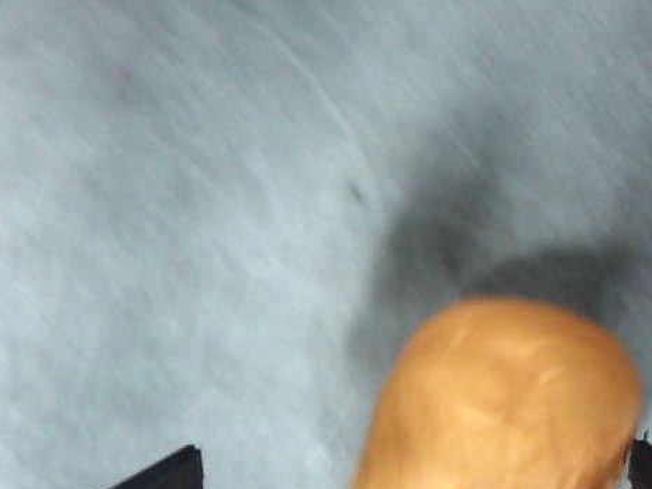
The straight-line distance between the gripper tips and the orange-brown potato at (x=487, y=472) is 0.018 meters.
